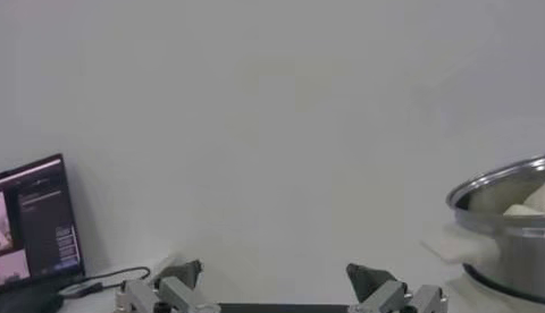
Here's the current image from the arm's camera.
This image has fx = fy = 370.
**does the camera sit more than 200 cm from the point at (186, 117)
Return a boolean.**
False

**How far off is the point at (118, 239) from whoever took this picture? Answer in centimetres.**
Around 76.5 cm.

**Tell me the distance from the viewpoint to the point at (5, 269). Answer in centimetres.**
Around 74.4 cm.

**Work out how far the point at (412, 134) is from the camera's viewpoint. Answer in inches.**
Around 26.5 in.

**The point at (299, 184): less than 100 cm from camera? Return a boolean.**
True

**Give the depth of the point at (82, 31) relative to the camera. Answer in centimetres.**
Around 76.6 cm.

